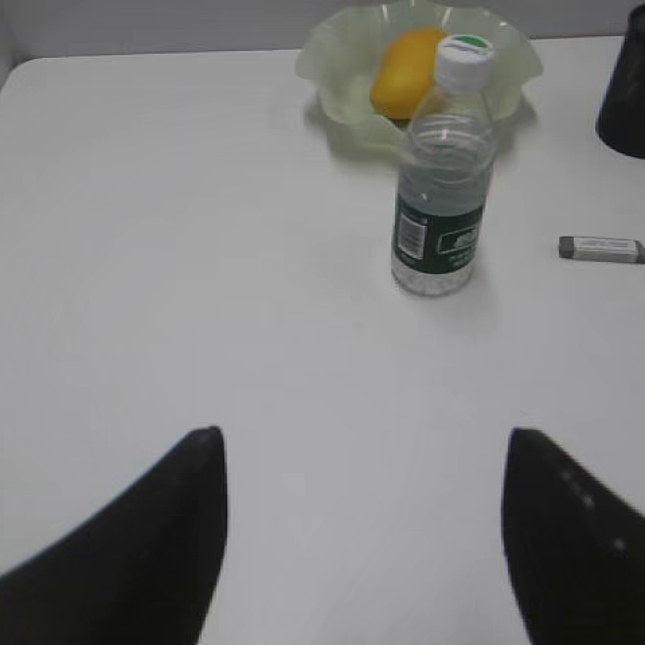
left-right and up-down from the gripper's centerline to the bottle near (450, 147) (cm; use signs: + is right and down): [+5, -2]
fingertips to the bottle near (450, 147) along approach axis (cm): 28
